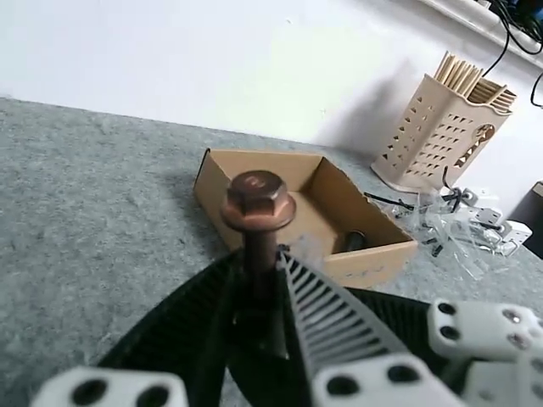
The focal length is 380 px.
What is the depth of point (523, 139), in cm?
81.1
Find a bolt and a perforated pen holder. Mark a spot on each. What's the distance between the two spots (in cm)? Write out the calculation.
Bolt: at (259, 203), depth ≈ 10.3 cm
Perforated pen holder: at (441, 118), depth ≈ 51.5 cm
Offset in the image plane ≈ 25.8 cm
Depth offset = 51.5 - 10.3 = 41.2 cm
Total distance = √(offset in the image plane² + depth offset²) = √(25.8² + 41.2²) = 48.6 cm
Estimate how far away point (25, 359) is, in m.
0.198
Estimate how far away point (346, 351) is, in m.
0.081
